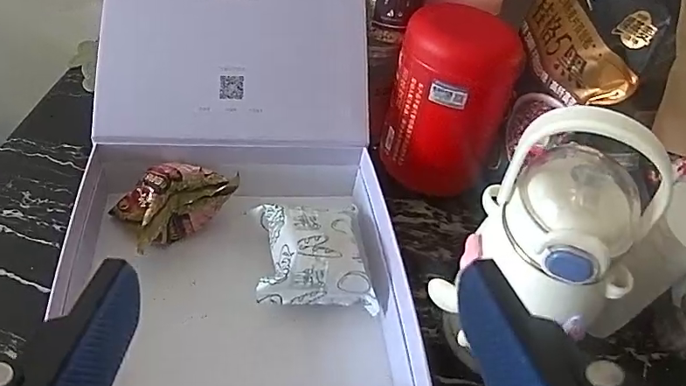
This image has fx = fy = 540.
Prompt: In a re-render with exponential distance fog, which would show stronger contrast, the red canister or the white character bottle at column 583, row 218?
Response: The white character bottle

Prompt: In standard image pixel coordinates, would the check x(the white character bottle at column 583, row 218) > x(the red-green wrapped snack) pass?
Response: Yes

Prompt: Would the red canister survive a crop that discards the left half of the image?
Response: Yes

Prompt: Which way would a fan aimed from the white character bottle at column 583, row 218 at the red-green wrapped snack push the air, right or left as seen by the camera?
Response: Left

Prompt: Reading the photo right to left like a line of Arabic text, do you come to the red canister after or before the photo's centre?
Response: Before

